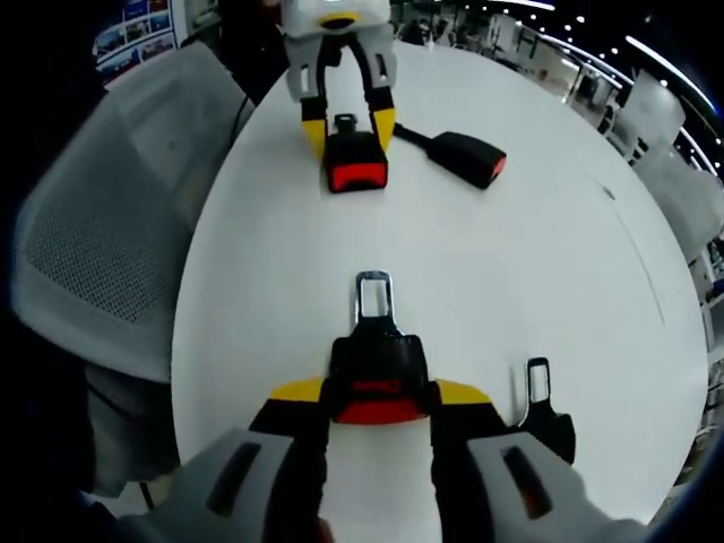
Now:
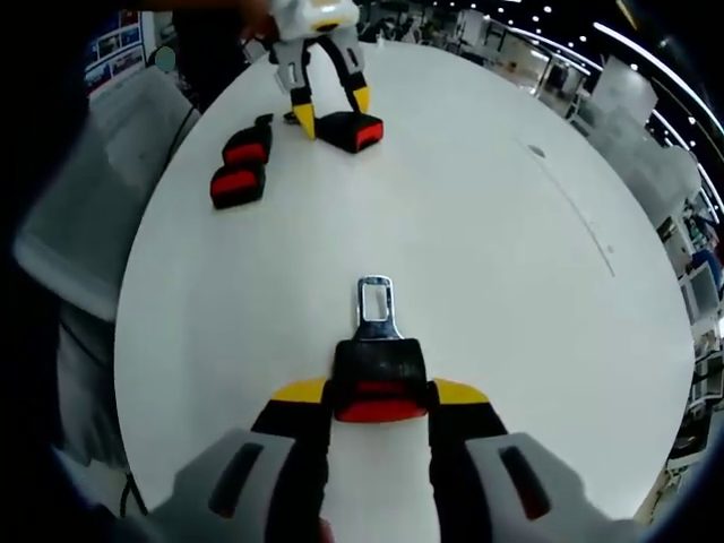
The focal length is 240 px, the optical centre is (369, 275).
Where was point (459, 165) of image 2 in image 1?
[564, 212]
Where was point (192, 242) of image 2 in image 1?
[289, 288]
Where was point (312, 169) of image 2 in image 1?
[438, 201]
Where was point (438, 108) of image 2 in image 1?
[523, 134]
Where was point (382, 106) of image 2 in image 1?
[476, 126]
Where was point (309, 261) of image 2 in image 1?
[465, 333]
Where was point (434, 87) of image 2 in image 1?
[508, 106]
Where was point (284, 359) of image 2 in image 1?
hidden
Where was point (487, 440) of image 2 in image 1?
on the gripper
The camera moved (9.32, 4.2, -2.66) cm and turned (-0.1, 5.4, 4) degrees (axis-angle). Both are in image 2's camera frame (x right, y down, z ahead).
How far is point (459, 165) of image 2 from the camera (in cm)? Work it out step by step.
Match in image 1: (564, 212)
Lens distortion: too large to triangulate
Depth ≈ 24.7 cm
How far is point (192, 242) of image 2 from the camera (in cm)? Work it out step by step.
Match in image 1: (289, 288)
Lens distortion: too large to triangulate
Depth ≈ 17.1 cm
